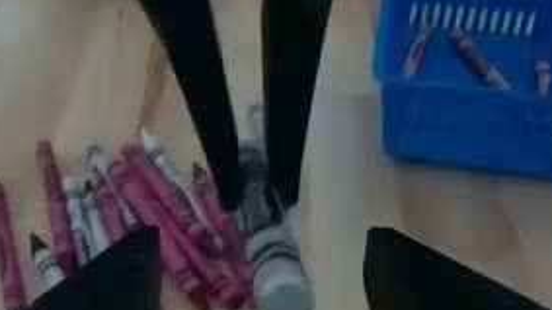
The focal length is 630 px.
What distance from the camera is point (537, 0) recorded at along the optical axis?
398 millimetres

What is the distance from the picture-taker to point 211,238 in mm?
274

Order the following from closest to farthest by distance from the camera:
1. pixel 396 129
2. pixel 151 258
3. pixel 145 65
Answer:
pixel 151 258 < pixel 396 129 < pixel 145 65

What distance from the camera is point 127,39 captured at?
0.413 meters

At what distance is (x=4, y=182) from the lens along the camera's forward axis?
0.310m

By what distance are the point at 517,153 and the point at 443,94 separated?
5.1 centimetres

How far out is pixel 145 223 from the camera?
27.9 cm

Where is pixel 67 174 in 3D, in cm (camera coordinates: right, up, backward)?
(-10.8, -1.0, -31.6)

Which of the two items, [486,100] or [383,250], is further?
[486,100]

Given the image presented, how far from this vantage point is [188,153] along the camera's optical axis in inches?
12.96

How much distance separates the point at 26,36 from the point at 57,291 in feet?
1.254

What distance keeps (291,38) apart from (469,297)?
0.068m

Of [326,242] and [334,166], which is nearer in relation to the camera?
[326,242]

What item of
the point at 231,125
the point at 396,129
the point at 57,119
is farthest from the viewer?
the point at 57,119

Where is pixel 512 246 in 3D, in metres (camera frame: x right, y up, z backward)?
(0.103, -0.040, -0.291)

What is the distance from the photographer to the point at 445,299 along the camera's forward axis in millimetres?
81

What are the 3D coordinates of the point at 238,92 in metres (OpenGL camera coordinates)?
(-0.023, 0.037, -0.371)

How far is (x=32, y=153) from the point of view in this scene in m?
0.327

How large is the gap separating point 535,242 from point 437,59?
0.143 meters

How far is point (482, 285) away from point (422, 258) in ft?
0.037

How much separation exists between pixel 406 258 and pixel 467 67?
0.319m

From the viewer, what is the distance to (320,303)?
10.41 inches

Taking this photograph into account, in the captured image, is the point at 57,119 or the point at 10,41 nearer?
the point at 57,119
